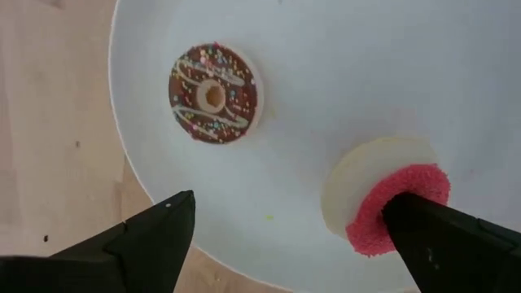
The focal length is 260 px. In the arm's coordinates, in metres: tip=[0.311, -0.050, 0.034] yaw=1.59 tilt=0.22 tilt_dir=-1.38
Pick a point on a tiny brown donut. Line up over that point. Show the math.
Tiny brown donut: at (213, 93)
Where the gripper would land: (295, 160)
Error right in the picture ≈ -0.038 m
Error up in the picture ≈ 0.038 m
Picture right, in the arm's axes = (cos(yaw), sin(yaw)) = (cos(1.59), sin(1.59)) = (-0.019, 1.000)
Picture up, in the arm's axes = (-sin(yaw), cos(yaw)) = (-1.000, -0.019)
Move = error right · picture right + error up · picture up = -0.038 · (-0.019, 1.000) + 0.038 · (-1.000, -0.019) = (-0.037, -0.039) m
New position = tip + move = (0.311, -0.050) + (-0.037, -0.039) = (0.274, -0.089) m
Distance to move = √((-0.037)² + (-0.039)²) = 0.054 m
Already lined up (within 0.02 m)? 0.054 ≥ 0.02, so no
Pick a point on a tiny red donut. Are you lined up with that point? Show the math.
Tiny red donut: at (368, 225)
Where the gripper would land: (295, 160)
Error right in the picture ≈ 0.032 m
Error up in the picture ≈ -0.005 m
Picture right, in the arm's axes = (cos(yaw), sin(yaw)) = (cos(1.59), sin(1.59)) = (-0.019, 1.000)
Picture up, in the arm's axes = (-sin(yaw), cos(yaw)) = (-1.000, -0.019)
Move = error right · picture right + error up · picture up = 0.032 · (-0.019, 1.000) + (-0.005) · (-1.000, -0.019) = (0.004, 0.032) m
New position = tip + move = (0.311, -0.050) + (0.004, 0.032) = (0.315, -0.018) m
Distance to move = √(0.004² + 0.032²) = 0.032 m
Lined up (within 0.02 m)? 0.032 ≥ 0.02, so no
